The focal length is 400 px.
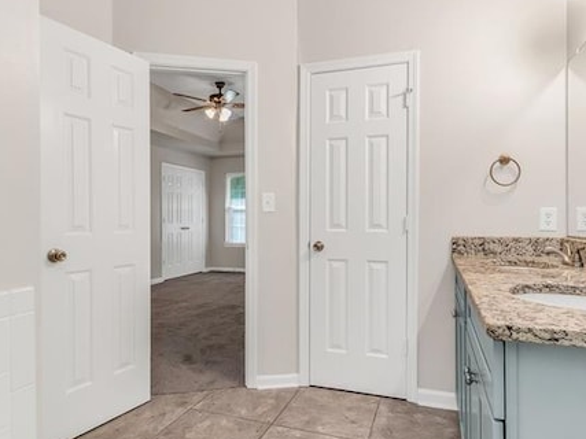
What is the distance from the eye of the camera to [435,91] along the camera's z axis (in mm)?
2244

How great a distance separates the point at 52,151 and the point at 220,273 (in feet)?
19.7

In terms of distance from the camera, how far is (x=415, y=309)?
89.9 inches

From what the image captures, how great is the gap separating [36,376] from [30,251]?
29cm

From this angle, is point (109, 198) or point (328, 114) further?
point (328, 114)

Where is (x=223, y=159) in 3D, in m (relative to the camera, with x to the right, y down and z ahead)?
(-1.40, -1.18, 7.99)

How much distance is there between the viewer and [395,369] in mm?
2330

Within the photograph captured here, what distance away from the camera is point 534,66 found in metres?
2.12

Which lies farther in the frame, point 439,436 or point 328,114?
point 328,114

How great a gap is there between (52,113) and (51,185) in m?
0.33

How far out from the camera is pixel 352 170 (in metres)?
2.39

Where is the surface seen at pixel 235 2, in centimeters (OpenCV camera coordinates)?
(-35, -132, 245)

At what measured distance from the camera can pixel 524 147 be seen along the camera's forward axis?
6.98ft

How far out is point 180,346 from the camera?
3266 mm

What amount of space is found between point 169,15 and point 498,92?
75.5 inches

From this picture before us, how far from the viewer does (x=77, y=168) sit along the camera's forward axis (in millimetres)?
1898

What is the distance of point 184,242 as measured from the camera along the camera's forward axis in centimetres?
731

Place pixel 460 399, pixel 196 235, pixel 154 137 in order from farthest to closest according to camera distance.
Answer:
pixel 196 235, pixel 154 137, pixel 460 399

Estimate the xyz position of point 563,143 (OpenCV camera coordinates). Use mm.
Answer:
(1390, -391, 2084)

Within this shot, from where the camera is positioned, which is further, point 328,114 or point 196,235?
point 196,235

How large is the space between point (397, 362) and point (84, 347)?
5.51 feet

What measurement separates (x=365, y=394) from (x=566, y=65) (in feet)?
6.86

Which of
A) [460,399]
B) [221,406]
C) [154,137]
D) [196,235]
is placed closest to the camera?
[460,399]
